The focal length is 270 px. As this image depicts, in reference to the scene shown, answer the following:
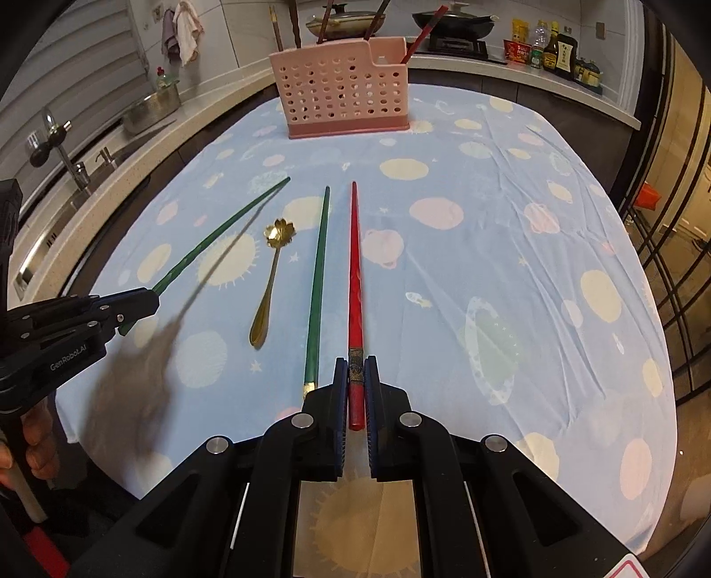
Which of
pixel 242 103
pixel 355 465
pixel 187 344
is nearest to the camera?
pixel 355 465

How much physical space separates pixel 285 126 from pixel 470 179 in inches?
12.98

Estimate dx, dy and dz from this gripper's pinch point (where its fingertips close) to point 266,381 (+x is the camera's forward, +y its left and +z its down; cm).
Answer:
(3.4, 5.9, 1.6)

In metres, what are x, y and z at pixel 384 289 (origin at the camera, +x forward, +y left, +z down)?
(0.193, -0.019, -0.007)

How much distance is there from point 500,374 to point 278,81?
424 mm

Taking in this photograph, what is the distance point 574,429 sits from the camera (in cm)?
11.9

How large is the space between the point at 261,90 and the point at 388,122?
0.604m

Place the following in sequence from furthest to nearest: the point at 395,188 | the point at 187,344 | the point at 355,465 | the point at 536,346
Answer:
the point at 395,188
the point at 187,344
the point at 536,346
the point at 355,465

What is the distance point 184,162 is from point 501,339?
2.190ft

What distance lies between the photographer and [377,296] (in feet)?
0.625

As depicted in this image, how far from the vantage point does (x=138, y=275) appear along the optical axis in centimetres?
23.9

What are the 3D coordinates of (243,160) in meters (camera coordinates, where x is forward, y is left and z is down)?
(0.342, 0.167, -0.203)

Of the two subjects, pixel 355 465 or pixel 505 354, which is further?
pixel 505 354

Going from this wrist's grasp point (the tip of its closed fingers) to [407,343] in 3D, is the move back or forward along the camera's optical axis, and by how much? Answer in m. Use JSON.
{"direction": "forward", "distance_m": 0.040}

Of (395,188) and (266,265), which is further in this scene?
(395,188)

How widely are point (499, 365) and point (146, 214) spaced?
0.476 meters

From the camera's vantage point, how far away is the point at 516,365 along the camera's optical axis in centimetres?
15.0

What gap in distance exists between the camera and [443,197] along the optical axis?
0.796ft

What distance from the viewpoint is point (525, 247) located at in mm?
201

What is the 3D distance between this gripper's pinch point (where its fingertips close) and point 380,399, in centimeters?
4.4

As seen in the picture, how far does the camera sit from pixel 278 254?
0.735ft

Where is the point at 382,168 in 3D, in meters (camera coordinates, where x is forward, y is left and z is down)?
(0.280, -0.028, -0.144)

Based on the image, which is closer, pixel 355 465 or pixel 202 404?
pixel 355 465

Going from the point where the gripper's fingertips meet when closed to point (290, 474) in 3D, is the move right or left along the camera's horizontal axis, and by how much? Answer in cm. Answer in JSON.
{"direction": "left", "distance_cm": 1.7}

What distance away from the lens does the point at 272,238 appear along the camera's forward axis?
22.7 cm

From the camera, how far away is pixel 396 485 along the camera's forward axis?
0.121 m

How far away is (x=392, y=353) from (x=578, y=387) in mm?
134
